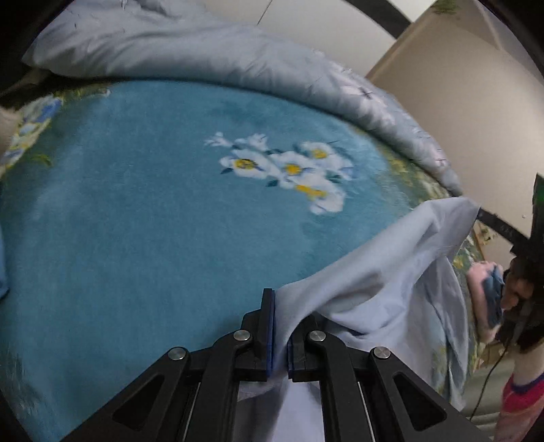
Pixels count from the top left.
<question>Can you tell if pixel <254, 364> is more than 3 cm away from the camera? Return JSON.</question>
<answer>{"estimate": true}</answer>
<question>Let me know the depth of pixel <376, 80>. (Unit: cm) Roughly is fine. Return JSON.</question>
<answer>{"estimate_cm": 218}</answer>
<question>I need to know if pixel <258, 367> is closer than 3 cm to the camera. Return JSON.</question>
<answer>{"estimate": false}</answer>
